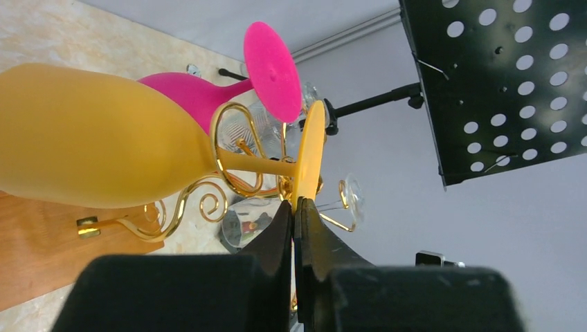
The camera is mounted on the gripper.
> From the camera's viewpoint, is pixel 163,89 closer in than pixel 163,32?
Yes.
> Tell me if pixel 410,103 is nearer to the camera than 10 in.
No.
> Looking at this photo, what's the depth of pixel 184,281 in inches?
1.2
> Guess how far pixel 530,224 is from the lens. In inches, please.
28.3
